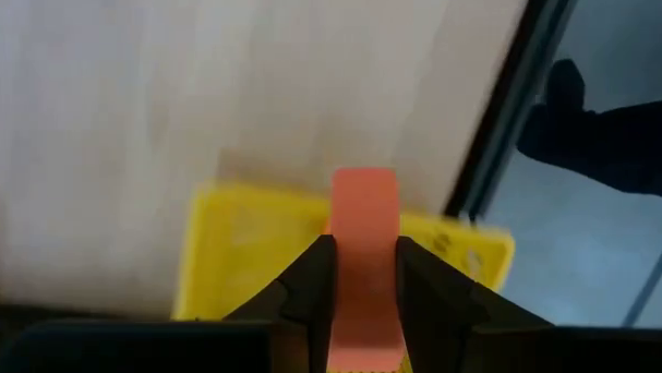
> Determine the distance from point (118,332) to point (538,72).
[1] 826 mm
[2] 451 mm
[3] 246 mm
[3] 246 mm
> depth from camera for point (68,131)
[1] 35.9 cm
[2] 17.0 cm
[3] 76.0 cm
[2] 17.0 cm
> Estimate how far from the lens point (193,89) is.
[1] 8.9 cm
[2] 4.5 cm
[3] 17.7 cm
[3] 17.7 cm
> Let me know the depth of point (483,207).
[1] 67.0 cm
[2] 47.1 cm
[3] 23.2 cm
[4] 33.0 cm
[3] 23.2 cm
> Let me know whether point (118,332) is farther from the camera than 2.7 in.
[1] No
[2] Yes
[1] No
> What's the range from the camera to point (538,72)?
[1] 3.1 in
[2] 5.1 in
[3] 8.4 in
[3] 8.4 in
